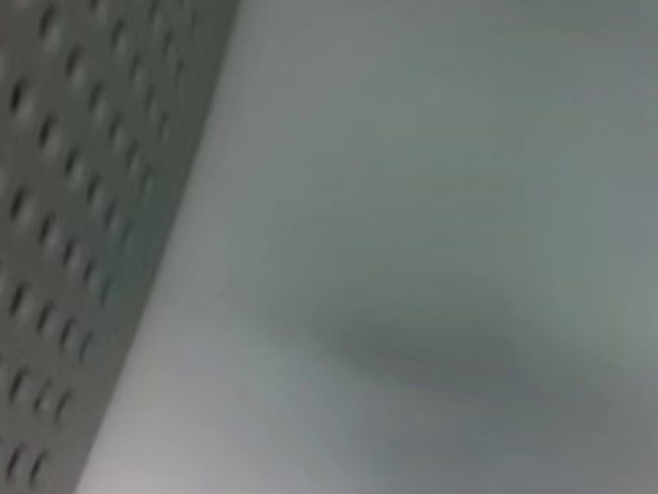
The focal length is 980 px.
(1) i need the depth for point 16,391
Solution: 152 mm
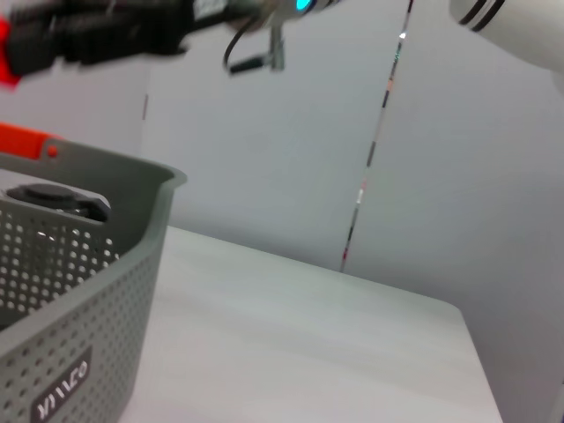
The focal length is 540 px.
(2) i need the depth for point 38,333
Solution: 230 mm
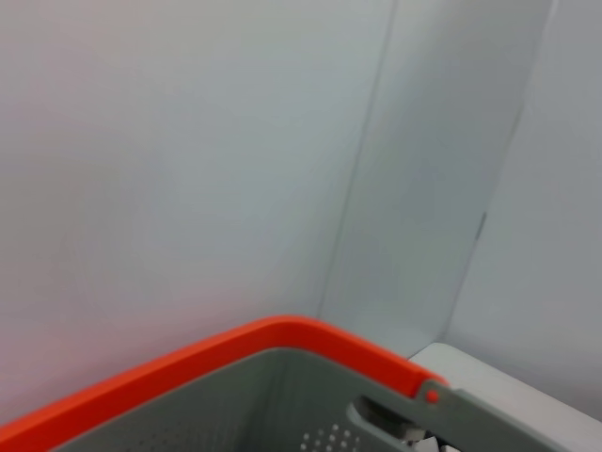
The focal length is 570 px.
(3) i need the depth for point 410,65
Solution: 527 mm
